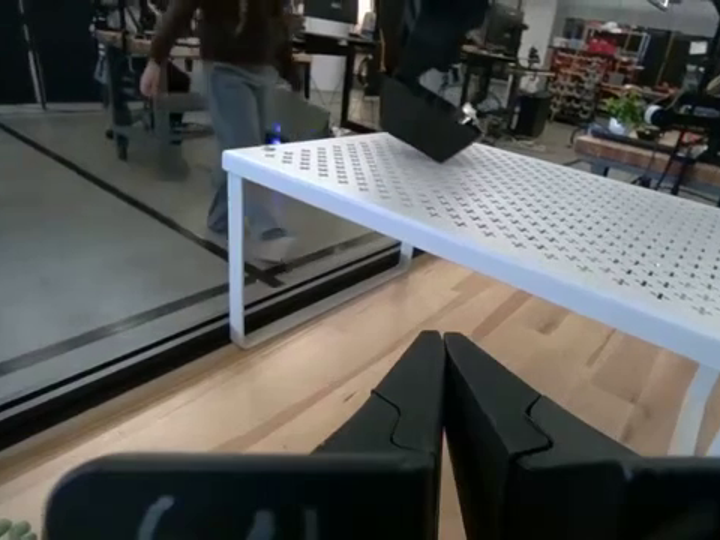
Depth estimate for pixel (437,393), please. Its depth is about 2.9 in.
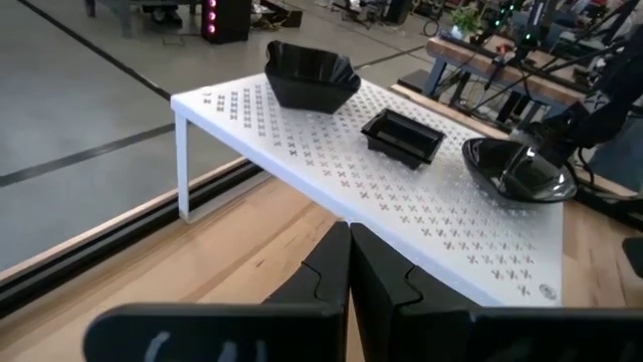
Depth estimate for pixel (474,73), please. Its depth is about 60.6 in.
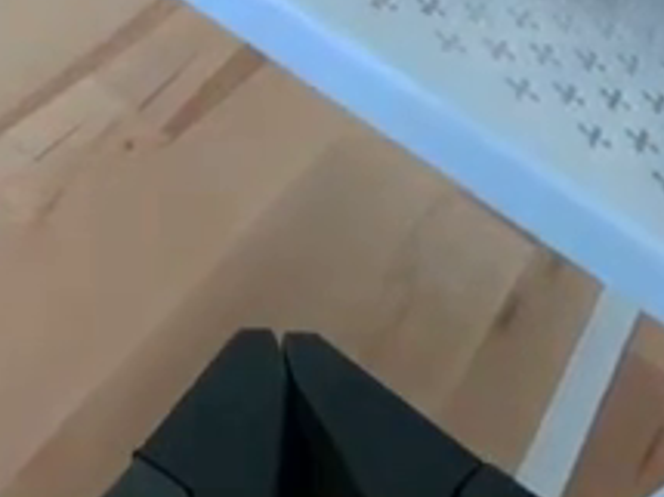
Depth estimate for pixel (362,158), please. Its depth is about 15.9 in.
